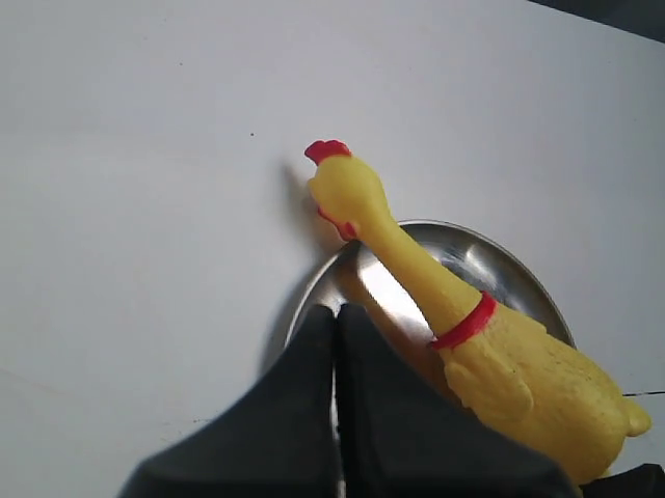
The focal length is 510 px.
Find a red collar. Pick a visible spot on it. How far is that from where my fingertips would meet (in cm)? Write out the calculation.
Where the fingertips would meet: at (337, 361), depth ≈ 12.0 cm
Red collar: at (472, 326), depth ≈ 26.5 cm
Forward = object depth - fingertip depth = 26.5 - 12.0 = 14.5 cm
Right of the fingertips ≈ 7.1 cm
Down from the fingertips ≈ 2.0 cm
Straight-line distance = √(forward² + right² + down²) = √(14.5² + 7.1² + 2.0²) = 16.3 cm
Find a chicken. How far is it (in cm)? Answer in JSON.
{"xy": [530, 386], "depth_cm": 25.2}
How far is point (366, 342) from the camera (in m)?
0.096
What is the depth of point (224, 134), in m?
0.388
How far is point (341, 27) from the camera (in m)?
0.448
